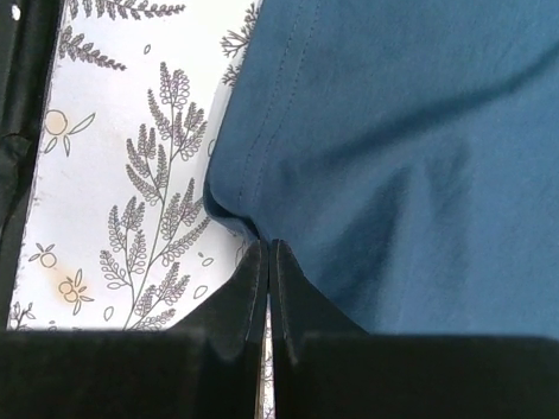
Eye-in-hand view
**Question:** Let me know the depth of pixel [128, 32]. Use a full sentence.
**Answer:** Seen from the camera, pixel [128, 32] lies at a depth of 5.9 inches.

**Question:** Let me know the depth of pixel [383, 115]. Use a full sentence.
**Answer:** Seen from the camera, pixel [383, 115] lies at a depth of 6.6 inches.

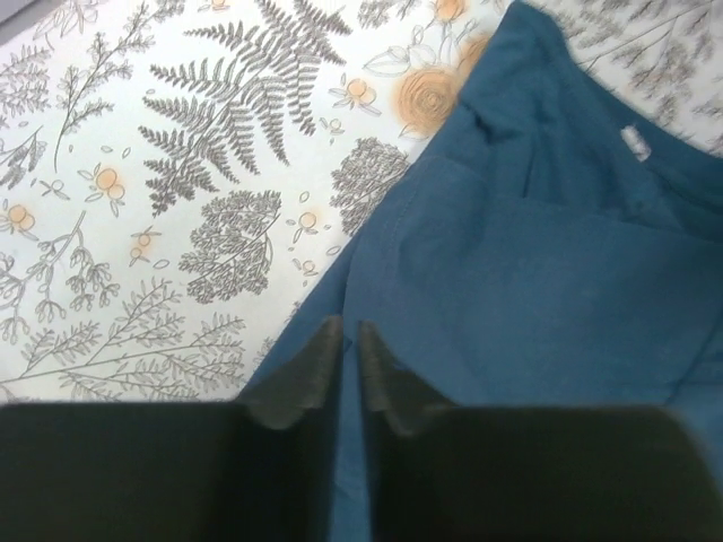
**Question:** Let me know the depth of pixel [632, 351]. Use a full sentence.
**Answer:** Seen from the camera, pixel [632, 351] lies at a depth of 8.9 inches.

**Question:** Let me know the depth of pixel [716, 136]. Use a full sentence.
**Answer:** Seen from the camera, pixel [716, 136] lies at a depth of 9.6 inches.

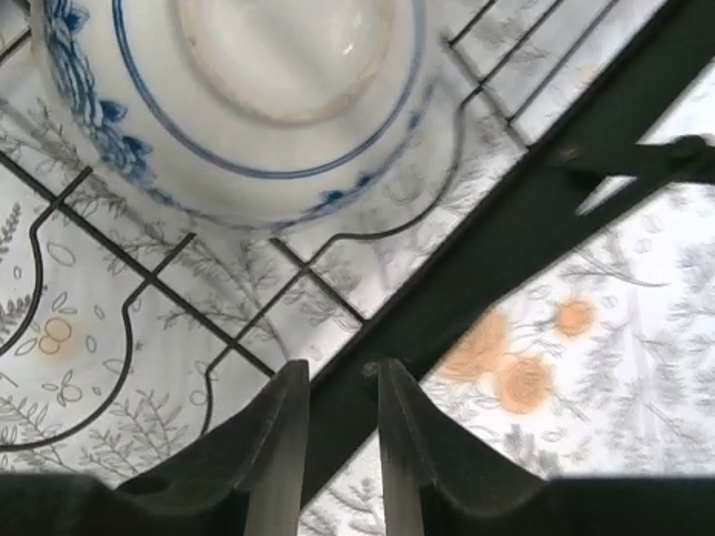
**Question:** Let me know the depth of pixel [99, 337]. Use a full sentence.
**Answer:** Seen from the camera, pixel [99, 337] lies at a depth of 8.4 inches.

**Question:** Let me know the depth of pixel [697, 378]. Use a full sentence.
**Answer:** Seen from the camera, pixel [697, 378] lies at a depth of 12.4 inches.

